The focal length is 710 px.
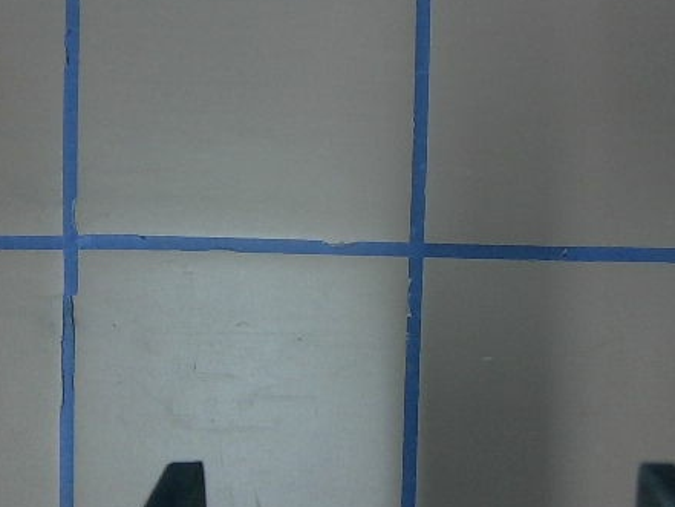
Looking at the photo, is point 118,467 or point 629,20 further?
point 118,467

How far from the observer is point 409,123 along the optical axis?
480 mm

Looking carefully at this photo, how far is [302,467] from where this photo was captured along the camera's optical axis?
1.647 feet

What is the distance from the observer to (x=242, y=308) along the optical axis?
495mm

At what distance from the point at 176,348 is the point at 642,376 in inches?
12.66

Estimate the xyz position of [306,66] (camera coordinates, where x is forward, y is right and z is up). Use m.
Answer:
(0.481, -0.021, 0.128)

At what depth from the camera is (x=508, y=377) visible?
490 mm

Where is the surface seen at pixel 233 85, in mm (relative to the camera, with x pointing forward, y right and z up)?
(484, -71, 115)

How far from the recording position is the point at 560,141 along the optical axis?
0.476 m

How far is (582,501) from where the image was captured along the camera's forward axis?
1.622 feet

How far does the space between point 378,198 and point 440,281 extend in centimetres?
7.1

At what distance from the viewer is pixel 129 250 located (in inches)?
19.54

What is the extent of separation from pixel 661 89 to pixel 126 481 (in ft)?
1.501

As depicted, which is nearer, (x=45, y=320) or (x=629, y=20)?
(x=629, y=20)

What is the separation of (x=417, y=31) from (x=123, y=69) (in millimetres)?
203

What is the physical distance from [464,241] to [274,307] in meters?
0.138

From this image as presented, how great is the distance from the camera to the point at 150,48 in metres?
0.485

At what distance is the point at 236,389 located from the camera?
0.500 metres

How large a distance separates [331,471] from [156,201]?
223 mm

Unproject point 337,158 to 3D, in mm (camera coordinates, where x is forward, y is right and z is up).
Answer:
(485, 0, 65)
